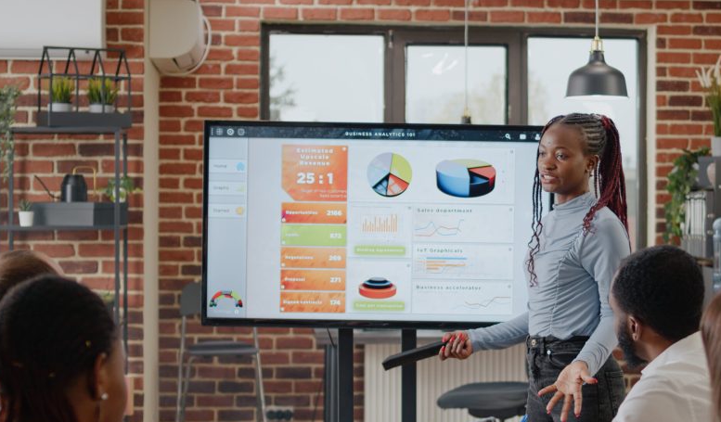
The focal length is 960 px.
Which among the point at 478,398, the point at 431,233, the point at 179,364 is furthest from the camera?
the point at 179,364

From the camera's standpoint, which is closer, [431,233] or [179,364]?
[431,233]

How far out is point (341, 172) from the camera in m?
2.86

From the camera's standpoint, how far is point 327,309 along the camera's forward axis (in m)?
2.87

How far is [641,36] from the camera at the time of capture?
553 cm

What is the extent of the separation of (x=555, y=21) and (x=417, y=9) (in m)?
0.79

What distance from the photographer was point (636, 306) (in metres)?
1.79

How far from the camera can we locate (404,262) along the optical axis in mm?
2862

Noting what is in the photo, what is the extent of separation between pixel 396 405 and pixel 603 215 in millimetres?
3017

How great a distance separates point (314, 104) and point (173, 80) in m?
0.79

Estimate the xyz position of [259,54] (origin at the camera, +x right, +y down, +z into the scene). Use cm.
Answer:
(-56, -87, 540)

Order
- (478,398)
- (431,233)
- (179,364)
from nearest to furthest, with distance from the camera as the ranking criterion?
1. (431,233)
2. (478,398)
3. (179,364)

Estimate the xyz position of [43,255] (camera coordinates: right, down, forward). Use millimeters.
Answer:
(-692, 98, 2136)

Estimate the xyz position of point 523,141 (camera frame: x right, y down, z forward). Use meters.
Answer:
(0.48, -0.21, 2.85)

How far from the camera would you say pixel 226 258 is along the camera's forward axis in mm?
2874

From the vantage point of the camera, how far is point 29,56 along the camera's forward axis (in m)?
4.40

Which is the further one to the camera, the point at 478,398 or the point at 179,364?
the point at 179,364

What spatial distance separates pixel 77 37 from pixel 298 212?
1985mm

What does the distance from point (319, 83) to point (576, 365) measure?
11.8 ft

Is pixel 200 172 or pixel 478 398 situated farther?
pixel 200 172

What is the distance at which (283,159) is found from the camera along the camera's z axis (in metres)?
2.86

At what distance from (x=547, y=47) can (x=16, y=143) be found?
115 inches

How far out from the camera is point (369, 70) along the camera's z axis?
5535 mm
